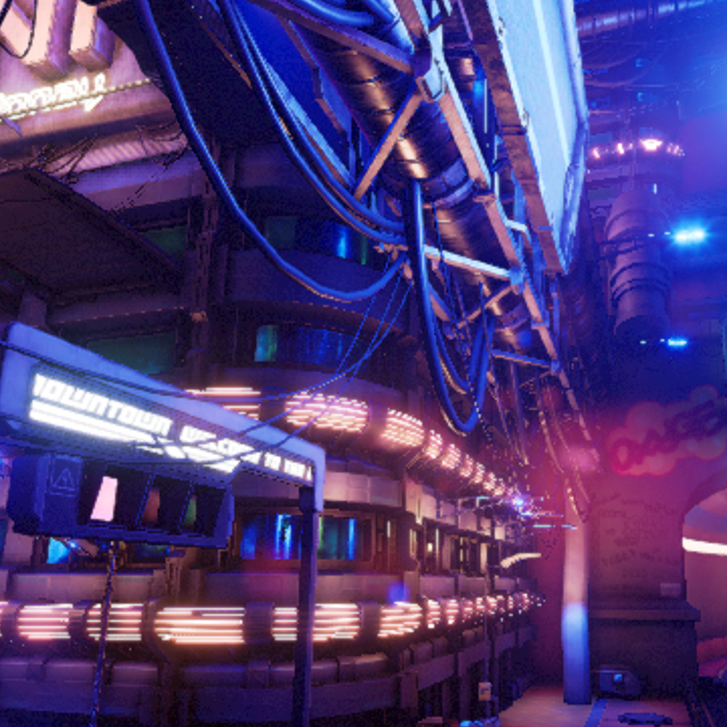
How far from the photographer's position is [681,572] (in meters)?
28.6

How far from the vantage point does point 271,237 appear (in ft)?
58.2

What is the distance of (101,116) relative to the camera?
18.6m

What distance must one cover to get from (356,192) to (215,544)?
16.8ft

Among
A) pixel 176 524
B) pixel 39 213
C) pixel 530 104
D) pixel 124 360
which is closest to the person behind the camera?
pixel 176 524

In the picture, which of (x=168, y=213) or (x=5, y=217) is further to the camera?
(x=168, y=213)

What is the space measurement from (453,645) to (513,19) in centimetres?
1759

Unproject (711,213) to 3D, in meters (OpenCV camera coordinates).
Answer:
(20.03, -8.64, 35.74)

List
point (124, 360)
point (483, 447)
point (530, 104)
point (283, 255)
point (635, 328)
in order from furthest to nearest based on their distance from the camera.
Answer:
point (635, 328) → point (483, 447) → point (124, 360) → point (283, 255) → point (530, 104)

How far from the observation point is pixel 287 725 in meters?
13.6

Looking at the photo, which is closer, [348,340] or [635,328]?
[348,340]

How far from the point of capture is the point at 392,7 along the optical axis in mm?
7429

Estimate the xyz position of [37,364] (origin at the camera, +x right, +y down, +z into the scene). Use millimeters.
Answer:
(-2655, 61, 5968)

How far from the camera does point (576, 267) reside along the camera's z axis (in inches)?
704

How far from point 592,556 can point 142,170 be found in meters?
25.5

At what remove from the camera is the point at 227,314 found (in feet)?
54.8

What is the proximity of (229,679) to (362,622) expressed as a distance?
2997 mm

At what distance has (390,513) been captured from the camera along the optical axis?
16.1 metres

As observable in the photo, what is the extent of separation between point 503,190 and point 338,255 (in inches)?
205

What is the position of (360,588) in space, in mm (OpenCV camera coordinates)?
(-46, 5222, 14598)

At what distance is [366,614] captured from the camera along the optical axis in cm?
1388

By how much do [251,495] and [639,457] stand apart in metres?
23.5

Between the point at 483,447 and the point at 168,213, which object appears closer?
the point at 168,213
